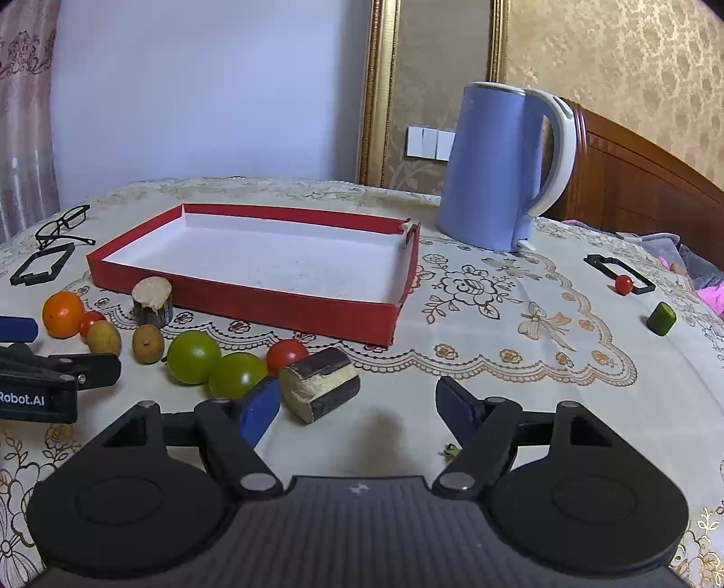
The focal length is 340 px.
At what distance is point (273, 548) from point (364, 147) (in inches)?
37.41

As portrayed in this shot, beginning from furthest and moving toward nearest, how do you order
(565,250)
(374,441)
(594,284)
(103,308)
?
(565,250), (594,284), (103,308), (374,441)

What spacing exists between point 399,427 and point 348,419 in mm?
29

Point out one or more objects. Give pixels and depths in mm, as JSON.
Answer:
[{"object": "red tray", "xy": [280, 311], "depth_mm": 238}]

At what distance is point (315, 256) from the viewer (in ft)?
1.166

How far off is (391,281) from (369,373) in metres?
0.126

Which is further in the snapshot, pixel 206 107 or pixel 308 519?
pixel 206 107

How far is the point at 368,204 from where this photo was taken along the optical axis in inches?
22.33

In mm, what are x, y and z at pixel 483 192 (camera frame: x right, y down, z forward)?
(163, -143, 404)

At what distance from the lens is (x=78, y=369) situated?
121mm

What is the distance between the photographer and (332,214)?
389mm

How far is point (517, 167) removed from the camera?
1.236 ft

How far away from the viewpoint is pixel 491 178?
392mm

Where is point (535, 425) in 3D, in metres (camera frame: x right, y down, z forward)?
(0.050, 0.035, 0.082)

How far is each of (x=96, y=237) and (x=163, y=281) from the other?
0.304 m

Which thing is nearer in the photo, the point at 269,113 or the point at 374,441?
the point at 374,441

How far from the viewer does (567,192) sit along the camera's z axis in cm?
87.4

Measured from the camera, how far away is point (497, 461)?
62 millimetres
